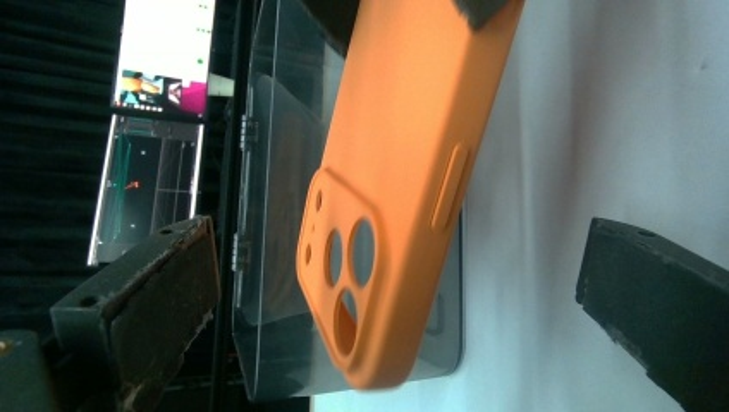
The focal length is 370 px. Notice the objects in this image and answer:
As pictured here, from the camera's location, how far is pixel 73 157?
65.19 inches

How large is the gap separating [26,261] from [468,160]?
207.9 cm

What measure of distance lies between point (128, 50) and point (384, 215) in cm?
184.4

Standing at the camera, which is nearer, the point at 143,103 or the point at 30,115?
the point at 143,103

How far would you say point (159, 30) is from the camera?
155.8 cm

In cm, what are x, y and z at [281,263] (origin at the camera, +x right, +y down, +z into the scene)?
(-3.4, 2.3, 15.1)

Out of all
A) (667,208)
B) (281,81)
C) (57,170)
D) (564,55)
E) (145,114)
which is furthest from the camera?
(57,170)

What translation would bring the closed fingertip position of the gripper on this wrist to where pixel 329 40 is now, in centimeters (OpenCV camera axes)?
(-2.2, -6.4, 1.3)

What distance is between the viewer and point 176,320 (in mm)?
83

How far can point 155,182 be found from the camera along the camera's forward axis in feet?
4.760

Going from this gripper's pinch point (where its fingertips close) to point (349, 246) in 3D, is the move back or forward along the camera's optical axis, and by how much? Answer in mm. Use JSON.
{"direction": "back", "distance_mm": 25}

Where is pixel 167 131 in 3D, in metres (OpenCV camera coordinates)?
(-0.794, -0.303, 1.498)

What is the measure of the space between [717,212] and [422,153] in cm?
8.7

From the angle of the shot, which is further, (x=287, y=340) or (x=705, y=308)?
(x=287, y=340)

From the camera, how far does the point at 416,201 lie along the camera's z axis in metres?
0.067

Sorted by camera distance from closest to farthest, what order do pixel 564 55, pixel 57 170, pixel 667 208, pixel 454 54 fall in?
pixel 454 54
pixel 667 208
pixel 564 55
pixel 57 170

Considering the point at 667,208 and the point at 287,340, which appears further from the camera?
the point at 287,340

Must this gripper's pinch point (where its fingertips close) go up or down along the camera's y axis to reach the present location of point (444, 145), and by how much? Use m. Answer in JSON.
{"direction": "up", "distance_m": 0.018}

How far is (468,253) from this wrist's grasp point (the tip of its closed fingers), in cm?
8.7

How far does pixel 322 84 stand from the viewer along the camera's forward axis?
0.170 m

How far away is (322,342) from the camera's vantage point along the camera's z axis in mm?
155

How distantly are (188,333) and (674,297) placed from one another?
0.104m

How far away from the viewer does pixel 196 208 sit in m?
1.490

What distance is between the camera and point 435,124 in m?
0.065

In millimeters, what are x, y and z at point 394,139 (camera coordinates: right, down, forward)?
(6, -14, 79)

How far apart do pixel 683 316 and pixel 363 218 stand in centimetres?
6.5

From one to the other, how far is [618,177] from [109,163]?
66.52 inches
